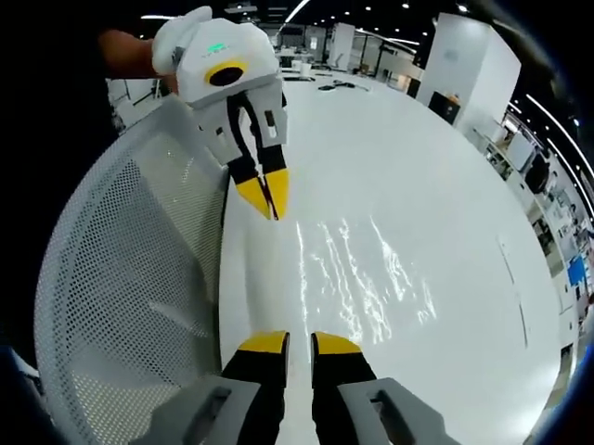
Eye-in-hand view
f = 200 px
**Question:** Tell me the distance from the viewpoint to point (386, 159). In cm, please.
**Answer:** 38.2 centimetres or so.

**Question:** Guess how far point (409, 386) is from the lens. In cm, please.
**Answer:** Somewhere near 15.4 centimetres.

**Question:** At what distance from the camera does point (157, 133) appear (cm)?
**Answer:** It's about 18.2 centimetres away.

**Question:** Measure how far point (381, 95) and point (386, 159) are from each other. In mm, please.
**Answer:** The distance is about 807 millimetres.

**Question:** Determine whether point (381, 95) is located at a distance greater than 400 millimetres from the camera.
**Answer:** Yes.

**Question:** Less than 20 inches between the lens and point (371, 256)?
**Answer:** Yes.

